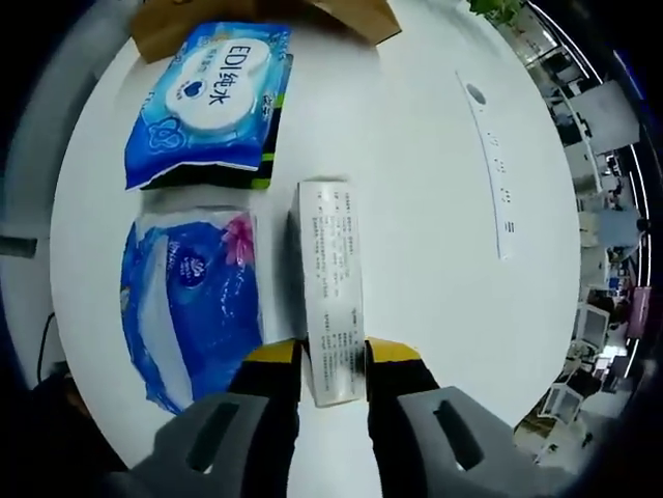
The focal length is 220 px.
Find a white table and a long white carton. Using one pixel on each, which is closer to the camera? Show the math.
White table: at (445, 239), depth: about 18.7 cm
Long white carton: at (330, 285), depth: about 9.8 cm
Depths: 9.8 < 18.7
Closer to the camera: long white carton
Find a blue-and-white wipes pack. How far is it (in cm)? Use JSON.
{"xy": [212, 99], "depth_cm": 10.8}
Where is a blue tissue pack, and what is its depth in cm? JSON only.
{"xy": [192, 301], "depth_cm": 8.8}
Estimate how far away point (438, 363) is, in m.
0.181
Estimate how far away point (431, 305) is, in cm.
18.0
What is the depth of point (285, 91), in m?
0.156
